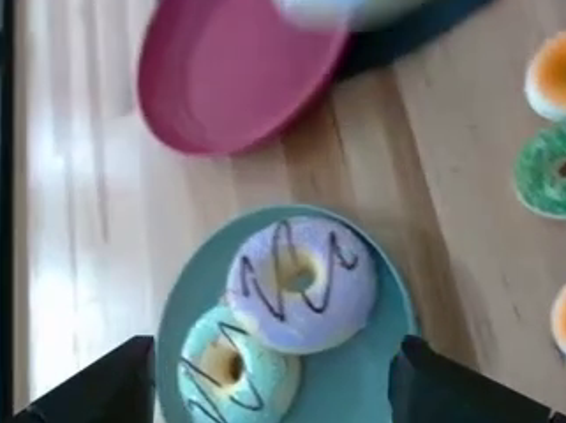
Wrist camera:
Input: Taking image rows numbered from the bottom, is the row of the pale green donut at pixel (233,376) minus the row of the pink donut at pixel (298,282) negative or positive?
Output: negative
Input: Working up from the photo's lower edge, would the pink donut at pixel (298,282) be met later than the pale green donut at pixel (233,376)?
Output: yes
